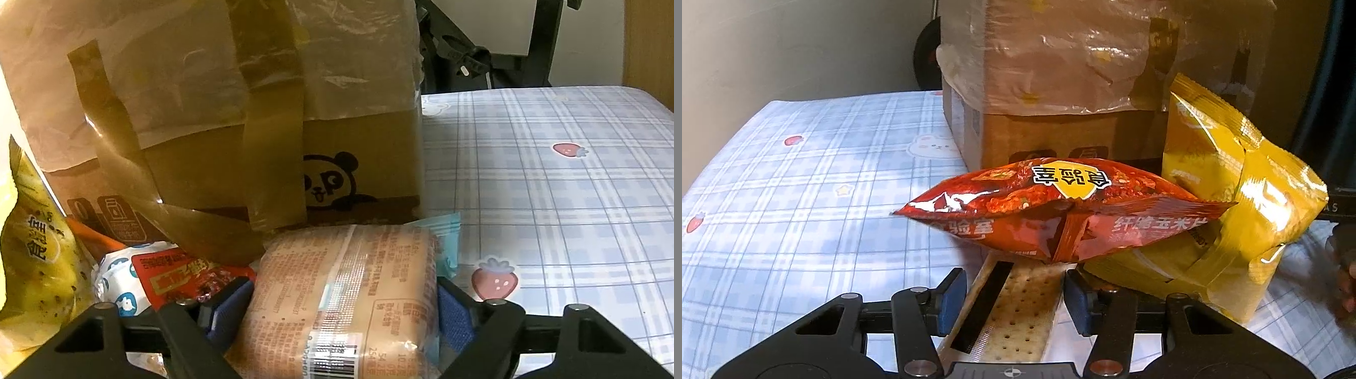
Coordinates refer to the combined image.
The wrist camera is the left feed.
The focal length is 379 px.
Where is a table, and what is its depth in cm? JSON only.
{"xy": [595, 211], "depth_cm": 20.8}
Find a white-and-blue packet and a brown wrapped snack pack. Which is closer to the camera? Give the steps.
White-and-blue packet: at (114, 286), depth ≈ 18.5 cm
Brown wrapped snack pack: at (343, 286), depth ≈ 11.9 cm
Compare the depths: 11.9 < 18.5
Answer: brown wrapped snack pack
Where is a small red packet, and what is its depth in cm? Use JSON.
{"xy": [180, 277], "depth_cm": 19.6}
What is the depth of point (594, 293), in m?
0.16
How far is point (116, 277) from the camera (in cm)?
18.9
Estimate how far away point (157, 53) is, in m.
0.17
